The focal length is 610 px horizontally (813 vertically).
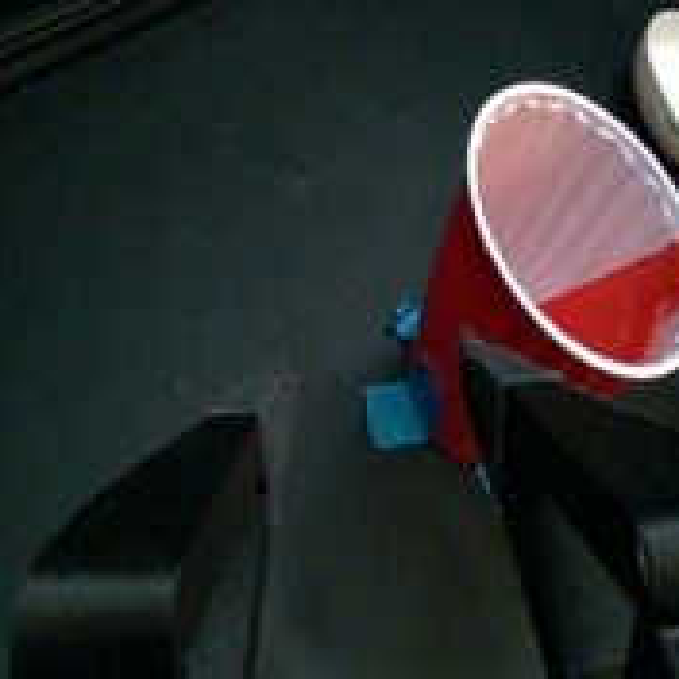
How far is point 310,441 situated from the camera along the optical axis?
291mm

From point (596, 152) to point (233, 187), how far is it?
0.627ft

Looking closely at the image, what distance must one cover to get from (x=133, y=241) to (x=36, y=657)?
0.258m

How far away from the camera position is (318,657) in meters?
0.256

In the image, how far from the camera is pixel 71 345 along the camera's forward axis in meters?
0.283

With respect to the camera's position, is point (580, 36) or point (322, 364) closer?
point (322, 364)

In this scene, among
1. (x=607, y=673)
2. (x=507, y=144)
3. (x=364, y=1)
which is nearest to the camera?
(x=607, y=673)

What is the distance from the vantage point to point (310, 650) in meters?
0.256

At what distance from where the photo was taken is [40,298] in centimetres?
28.8

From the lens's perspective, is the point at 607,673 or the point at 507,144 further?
the point at 507,144

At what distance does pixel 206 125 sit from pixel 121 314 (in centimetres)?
10.7

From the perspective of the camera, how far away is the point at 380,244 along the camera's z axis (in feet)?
1.142

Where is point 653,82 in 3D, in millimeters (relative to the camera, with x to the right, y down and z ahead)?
(236, -145, 433)

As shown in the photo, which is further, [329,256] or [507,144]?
[329,256]

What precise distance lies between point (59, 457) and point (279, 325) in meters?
0.109

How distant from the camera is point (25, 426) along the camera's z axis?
26.5 centimetres

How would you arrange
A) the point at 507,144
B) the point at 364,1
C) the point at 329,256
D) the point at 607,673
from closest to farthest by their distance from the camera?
the point at 607,673 → the point at 507,144 → the point at 329,256 → the point at 364,1

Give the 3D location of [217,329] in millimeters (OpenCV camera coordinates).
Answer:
(-60, -4, 303)

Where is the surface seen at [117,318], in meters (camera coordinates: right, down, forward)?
(-0.105, -0.008, 0.293)

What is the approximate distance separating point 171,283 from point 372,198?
12.5cm

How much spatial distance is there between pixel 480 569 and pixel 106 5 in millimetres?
313

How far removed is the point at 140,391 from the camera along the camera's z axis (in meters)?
0.282

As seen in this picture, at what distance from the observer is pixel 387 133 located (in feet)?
1.271
